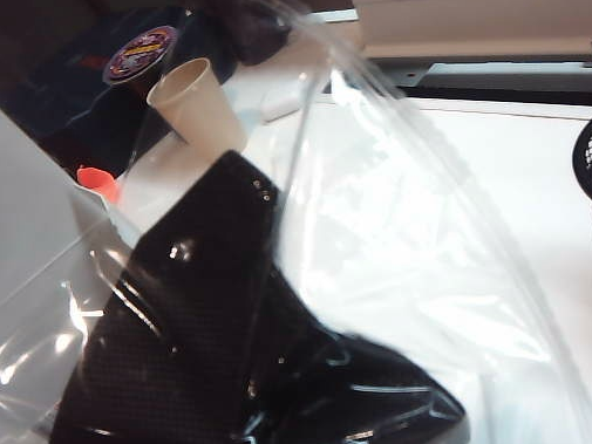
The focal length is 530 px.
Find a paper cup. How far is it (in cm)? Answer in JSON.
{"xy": [188, 97], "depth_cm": 52.3}
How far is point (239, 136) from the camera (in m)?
0.584
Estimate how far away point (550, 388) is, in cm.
27.3
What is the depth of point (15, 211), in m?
0.209
